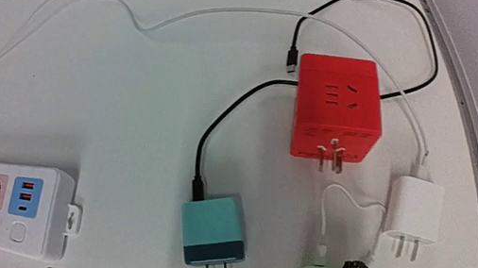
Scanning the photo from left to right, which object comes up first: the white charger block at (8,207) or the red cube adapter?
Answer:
the white charger block
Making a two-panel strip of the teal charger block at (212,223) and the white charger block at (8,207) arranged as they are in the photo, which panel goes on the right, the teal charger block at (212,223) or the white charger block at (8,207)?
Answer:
the teal charger block
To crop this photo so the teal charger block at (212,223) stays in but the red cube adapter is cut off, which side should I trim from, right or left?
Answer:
right
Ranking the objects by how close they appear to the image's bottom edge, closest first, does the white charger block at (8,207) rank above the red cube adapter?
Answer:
yes
